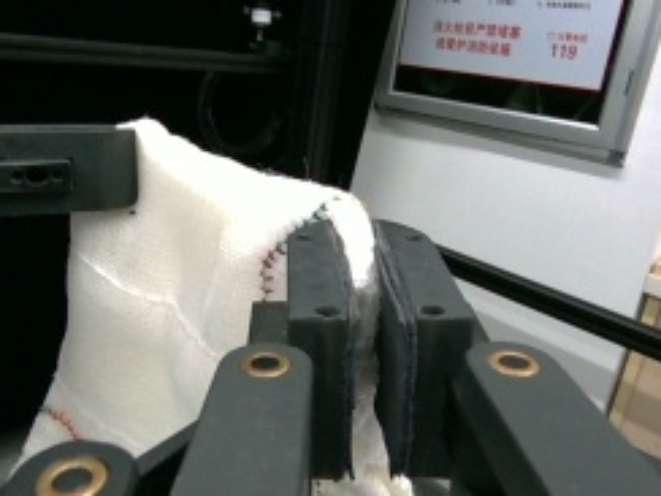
Operator: The point at 591,77 is how far from the camera? Reply in plain English.
Robot: That's 118.7 cm.
Operator: Find out if the point at 131,220 is farther than 9.9 cm from the camera
(Y/N)
Robot: Y
Operator: Report the depth value at the towel @ 177,315. Reply in plain English.
Robot: 16.8 cm, roughly.
Operator: The towel @ 177,315 is how far from the point at 383,85? Reply in plain English.
Robot: Roughly 144.3 cm in a straight line.
Operator: I want to know how far the point at 39,28 is from the point at 77,33. Reply in plain English.
Robot: 7.0 cm or so.
Operator: What's the distance from my viewpoint to the point at 77,33? Reply in plain English.
Robot: The depth is 105.3 cm.
Operator: I'd like to know which is nearer the camera: the point at 407,147 or the point at 115,63. Reply in plain English.
Robot: The point at 115,63 is nearer.
